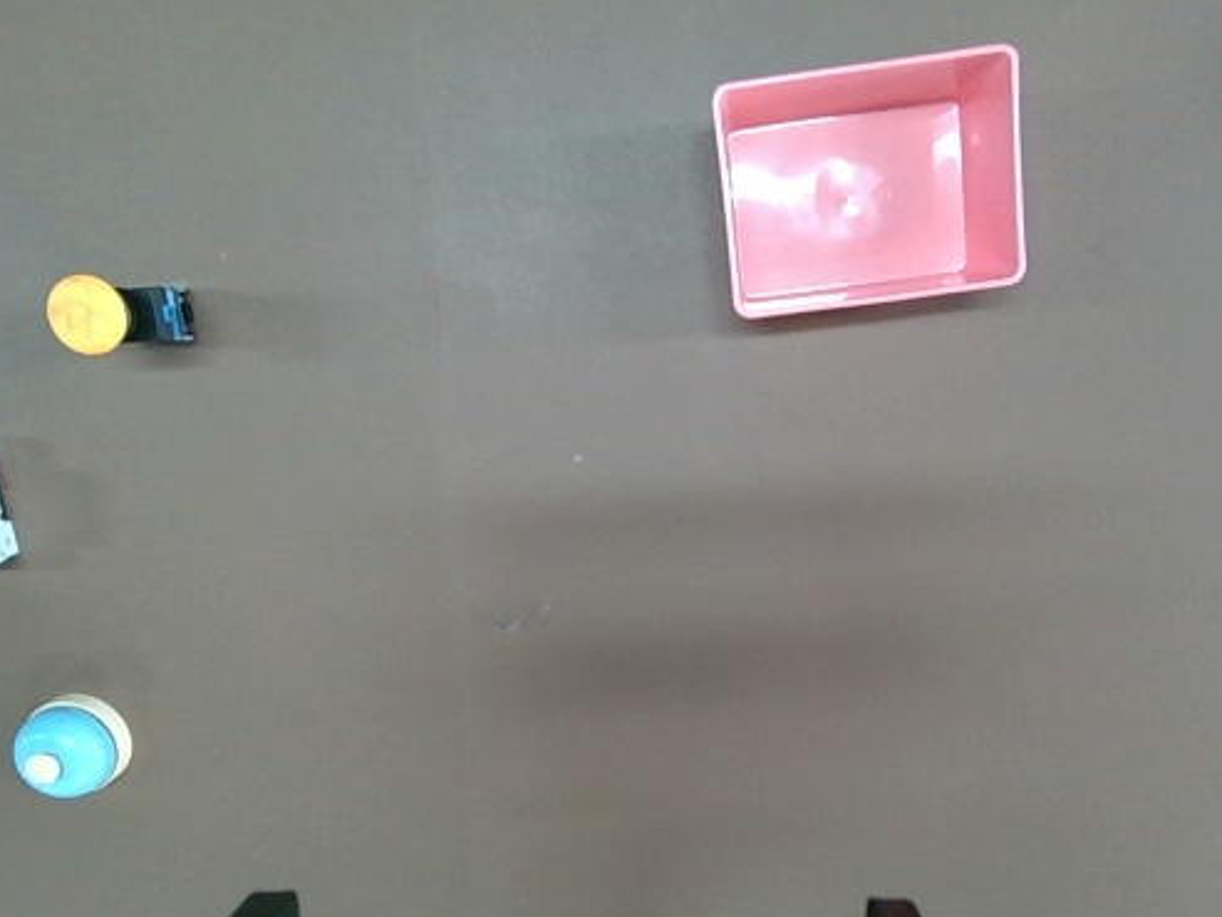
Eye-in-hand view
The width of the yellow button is 1.5 in.
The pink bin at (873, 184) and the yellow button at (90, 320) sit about 16.3 in from each other.
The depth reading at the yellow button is 18.7 in.
